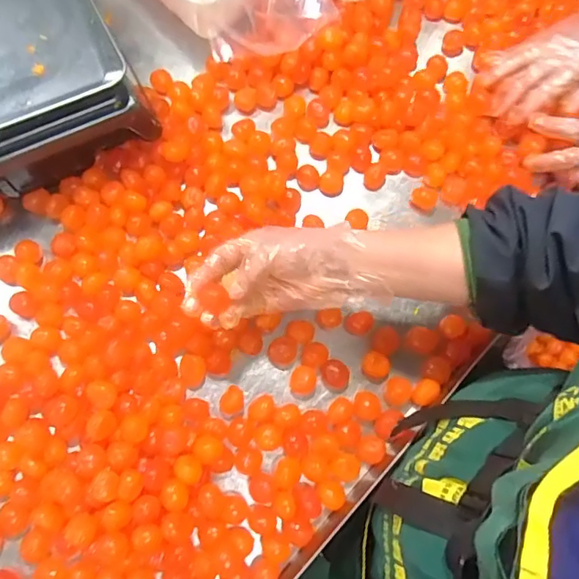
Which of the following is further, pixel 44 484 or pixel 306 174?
pixel 306 174

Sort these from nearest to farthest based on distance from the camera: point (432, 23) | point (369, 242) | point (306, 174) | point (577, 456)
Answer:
point (577, 456), point (369, 242), point (306, 174), point (432, 23)

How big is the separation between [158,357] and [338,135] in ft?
1.171

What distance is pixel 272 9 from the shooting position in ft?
2.003

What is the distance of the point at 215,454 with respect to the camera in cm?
50.2

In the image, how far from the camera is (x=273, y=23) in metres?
0.619

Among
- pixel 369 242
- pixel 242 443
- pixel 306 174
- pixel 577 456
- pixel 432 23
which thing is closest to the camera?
pixel 577 456

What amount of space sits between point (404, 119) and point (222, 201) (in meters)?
0.260

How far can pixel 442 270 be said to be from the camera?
443 mm

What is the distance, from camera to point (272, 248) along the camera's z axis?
45.8cm

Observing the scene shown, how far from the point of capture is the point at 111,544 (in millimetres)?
460

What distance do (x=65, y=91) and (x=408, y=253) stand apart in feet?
1.223

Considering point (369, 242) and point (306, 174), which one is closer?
point (369, 242)

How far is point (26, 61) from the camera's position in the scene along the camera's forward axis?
1.624 ft

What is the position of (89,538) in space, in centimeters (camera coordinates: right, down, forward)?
(-19.0, 23.5, 46.3)

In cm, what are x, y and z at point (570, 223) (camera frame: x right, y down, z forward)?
(20.9, -5.0, 38.9)

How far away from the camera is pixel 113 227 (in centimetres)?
56.9

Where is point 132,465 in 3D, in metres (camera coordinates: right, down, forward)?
(-0.158, 0.175, 0.491)

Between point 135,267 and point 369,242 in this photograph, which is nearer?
point 369,242

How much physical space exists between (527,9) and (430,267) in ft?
1.666

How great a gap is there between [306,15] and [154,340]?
441 mm

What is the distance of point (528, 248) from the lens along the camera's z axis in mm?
404

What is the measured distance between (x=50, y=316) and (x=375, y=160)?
1.441 ft
